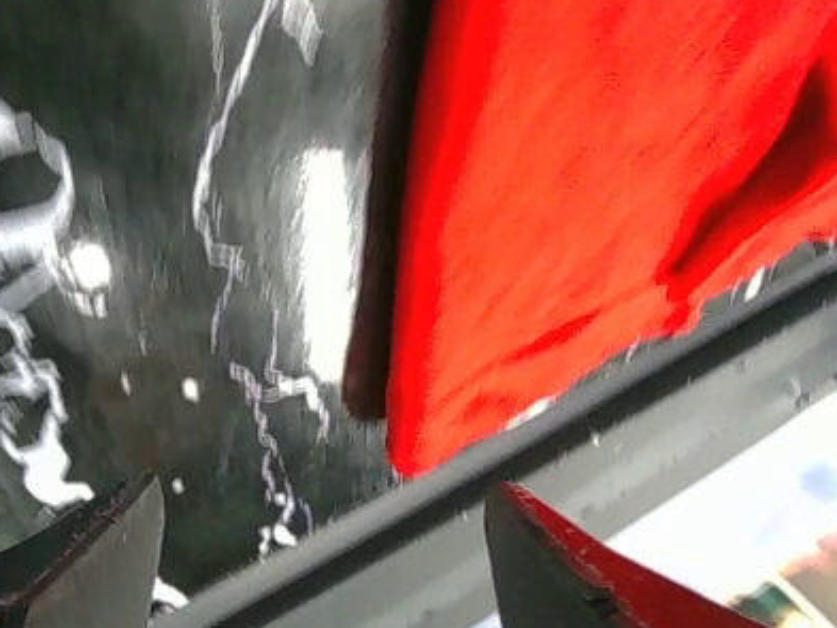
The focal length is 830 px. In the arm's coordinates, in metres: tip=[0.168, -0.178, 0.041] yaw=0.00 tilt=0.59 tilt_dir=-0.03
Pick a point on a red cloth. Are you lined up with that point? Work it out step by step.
Red cloth: at (697, 71)
Going straight down, the gripper lands at: (230, 374)
Offset right in the image ~ 0.108 m
Offset up in the image ~ 0.038 m
Image right, in the arm's axes = (cos(yaw), sin(yaw)) = (cos(0.00), sin(0.00)) = (1.000, 0.000)
Image up, in the arm's axes = (-sin(yaw), cos(yaw)) = (0.000, 1.000)
Move = offset right * image right + offset up * image up = 0.108 * (1.000, 0.000) + 0.038 * (0.000, 1.000) = (0.108, 0.038) m
New position = tip + move = (0.168, -0.178) + (0.108, 0.038) = (0.276, -0.140) m
Length of the move = sqrt(0.108**2 + 0.038**2) = 0.114 m
Lined up (within 0.02 m)? 0.114 >= 0.02, so no
